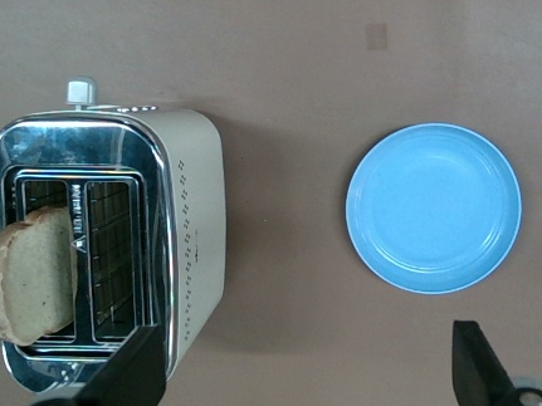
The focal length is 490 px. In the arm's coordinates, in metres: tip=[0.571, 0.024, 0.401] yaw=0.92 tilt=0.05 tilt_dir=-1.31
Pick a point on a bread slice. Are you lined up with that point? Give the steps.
Bread slice: pixel (29, 277)
Where the gripper would land: (344, 158)
Gap right in the image ≈ -0.243 m
Gap up in the image ≈ -0.061 m
Image right, in the arm's axes = (cos(yaw), sin(yaw)) = (cos(0.92), sin(0.92)) = (0.606, 0.796)
Image up, in the arm's axes = (-sin(yaw), cos(yaw)) = (-0.796, 0.606)
Move = gap right × image right + gap up × image up = -0.243 × (0.606, 0.796) + (-0.061) × (-0.796, 0.606) = (-0.099, -0.230) m
Target = tip + move = (0.571, 0.024) + (-0.099, -0.230) = (0.472, -0.206) m
Distance to move = √((-0.099)² + (-0.230)²) = 0.250 m
Lined up (within 0.02 m)? 0.250 ≥ 0.02, so no
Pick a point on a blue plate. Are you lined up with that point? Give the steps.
Blue plate: pixel (434, 208)
Where the gripper would land: (344, 158)
Gap right in the image ≈ 0.103 m
Gap up in the image ≈ -0.058 m
Image right, in the arm's axes = (cos(yaw), sin(yaw)) = (cos(0.92), sin(0.92)) = (0.606, 0.796)
Image up, in the arm's axes = (-sin(yaw), cos(yaw)) = (-0.796, 0.606)
Move = gap right × image right + gap up × image up = 0.103 × (0.606, 0.796) + (-0.058) × (-0.796, 0.606) = (0.109, 0.047) m
Target = tip + move = (0.571, 0.024) + (0.109, 0.047) = (0.680, 0.071) m
Distance to move = √(0.109² + 0.047²) = 0.119 m
Lined up (within 0.02 m)? 0.119 ≥ 0.02, so no
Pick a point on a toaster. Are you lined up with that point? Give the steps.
Toaster: pixel (135, 172)
Where the gripper would land: (344, 158)
Gap right in the image ≈ -0.163 m
Gap up in the image ≈ 0.018 m, after correcting for the viewing angle (in raw pixels, the point is below the landing spot)
Image right, in the arm's axes = (cos(yaw), sin(yaw)) = (cos(0.92), sin(0.92)) = (0.606, 0.796)
Image up, in the arm's axes = (-sin(yaw), cos(yaw)) = (-0.796, 0.606)
Move = gap right × image right + gap up × image up = -0.163 × (0.606, 0.796) + 0.018 × (-0.796, 0.606) = (-0.113, -0.119) m
Target = tip + move = (0.571, 0.024) + (-0.113, -0.119) = (0.458, -0.095) m
Distance to move = √((-0.113)² + (-0.119)²) = 0.164 m
Lined up (within 0.02 m)? 0.164 ≥ 0.02, so no
